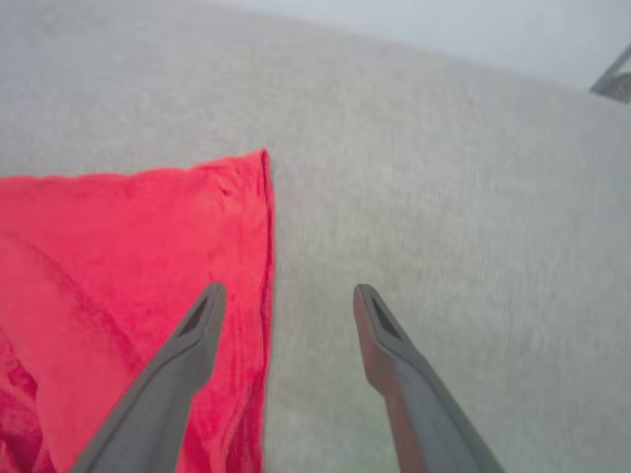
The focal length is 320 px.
From the viewpoint of this photo, the spot at pixel x=316, y=63 is 11 inches away.
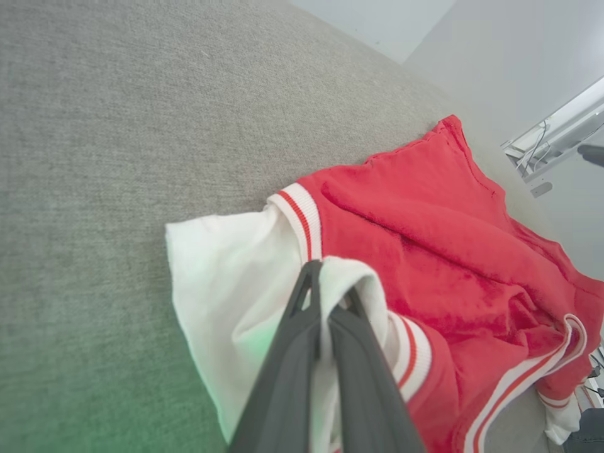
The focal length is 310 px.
From the viewpoint of this photo, the spot at pixel x=441, y=250 is 8 inches away.
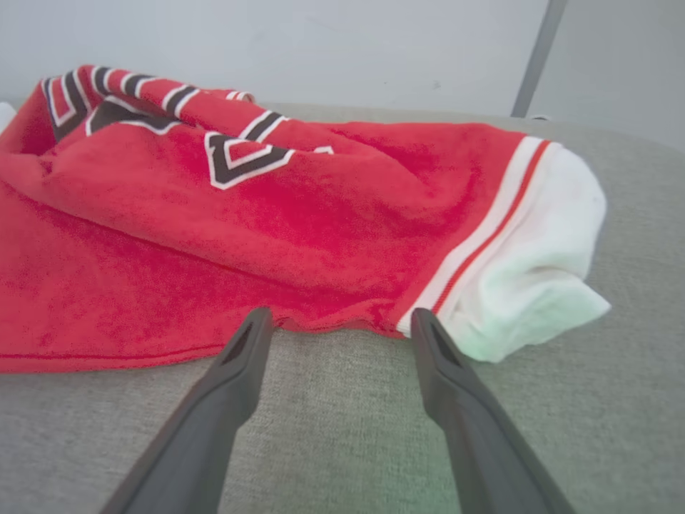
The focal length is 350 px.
From the viewpoint of this photo, the spot at pixel x=627, y=489 is 5 inches away.
